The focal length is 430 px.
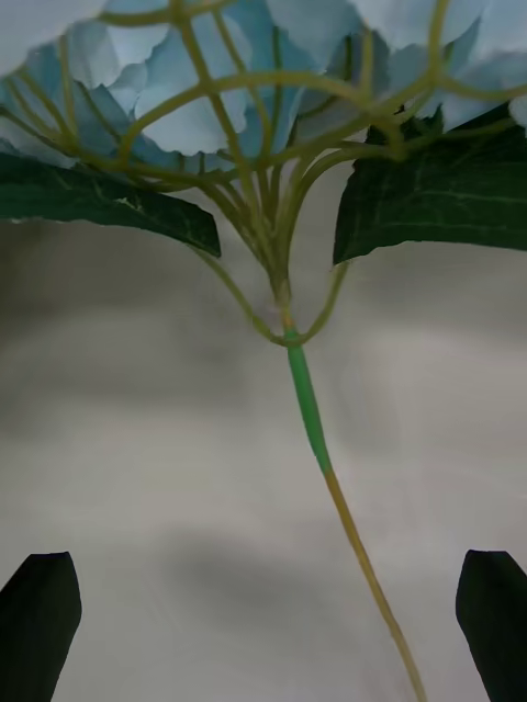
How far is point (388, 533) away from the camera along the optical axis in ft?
0.461

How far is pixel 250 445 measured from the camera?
0.138 m

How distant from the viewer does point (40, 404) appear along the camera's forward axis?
14.0cm

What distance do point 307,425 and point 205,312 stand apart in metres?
0.047

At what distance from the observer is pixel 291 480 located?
13.9 cm

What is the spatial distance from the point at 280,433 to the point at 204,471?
2.8 centimetres

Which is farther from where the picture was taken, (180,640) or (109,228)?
(180,640)

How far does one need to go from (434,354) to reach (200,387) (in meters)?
0.072

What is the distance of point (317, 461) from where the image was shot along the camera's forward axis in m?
0.137

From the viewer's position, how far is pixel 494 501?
136mm

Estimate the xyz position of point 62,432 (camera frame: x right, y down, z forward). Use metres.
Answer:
(-0.064, 0.026, 0.141)

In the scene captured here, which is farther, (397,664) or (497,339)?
(397,664)

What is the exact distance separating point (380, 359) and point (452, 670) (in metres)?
0.115

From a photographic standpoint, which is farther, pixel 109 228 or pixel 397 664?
pixel 397 664

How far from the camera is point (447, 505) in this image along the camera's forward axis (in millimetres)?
137

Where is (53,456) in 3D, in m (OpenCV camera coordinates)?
(-0.068, 0.035, 0.143)

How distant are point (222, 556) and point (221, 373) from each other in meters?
0.064

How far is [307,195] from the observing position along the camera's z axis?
122 millimetres

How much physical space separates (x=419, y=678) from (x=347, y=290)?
0.139 m

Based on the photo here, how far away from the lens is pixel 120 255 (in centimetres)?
12.9

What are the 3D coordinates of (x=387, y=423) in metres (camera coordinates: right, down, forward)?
(0.040, 0.022, 0.134)
